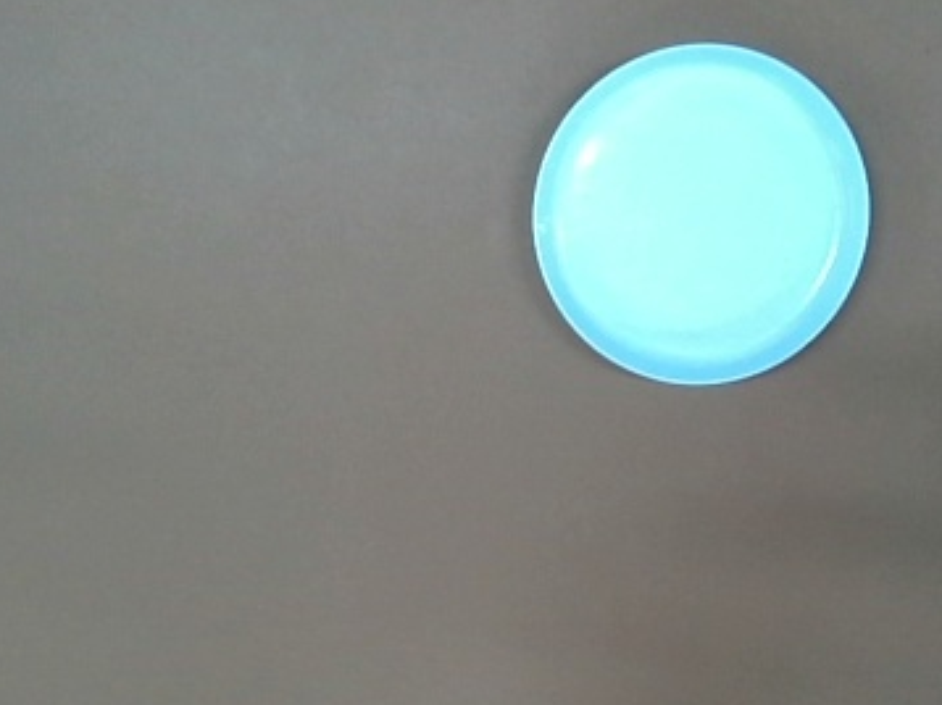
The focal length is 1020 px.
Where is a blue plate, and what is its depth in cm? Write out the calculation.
Location: (706, 193)
Edges: (702, 46), (702, 382)
Apparent size = 382 − 46 = 336 px
Real size ≈ 18.5 cm
Depth = focal length × real size ÷ apparent size = 1020 × 18.5 ÷ 336 = 56.2 cm
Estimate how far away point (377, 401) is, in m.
0.623
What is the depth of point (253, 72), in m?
0.583
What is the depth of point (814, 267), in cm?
57.8
